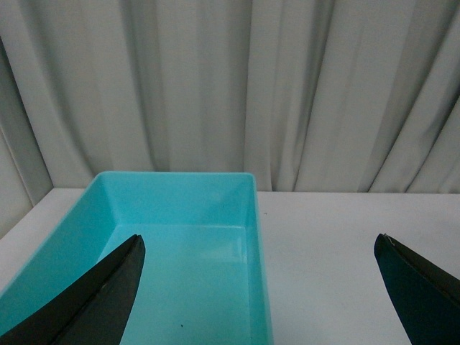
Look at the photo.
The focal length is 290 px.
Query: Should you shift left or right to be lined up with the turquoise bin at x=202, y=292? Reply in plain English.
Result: To line up with the turquoise bin at x=202, y=292, the gripper must shift left.
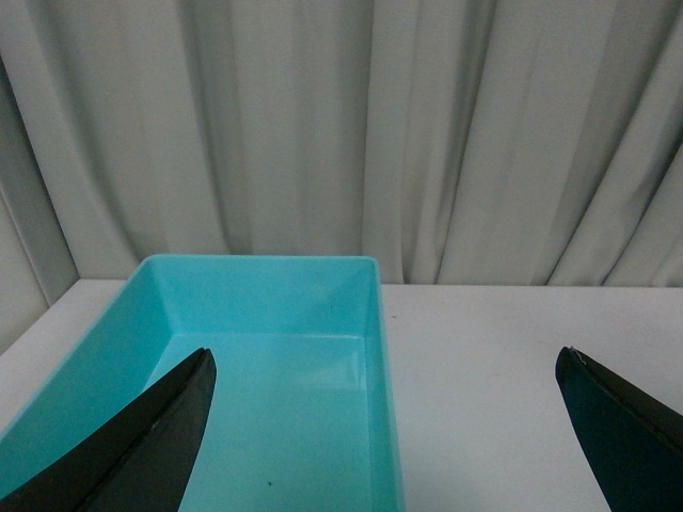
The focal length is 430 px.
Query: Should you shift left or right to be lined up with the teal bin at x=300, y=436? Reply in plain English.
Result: To line up with the teal bin at x=300, y=436, the gripper must shift left.
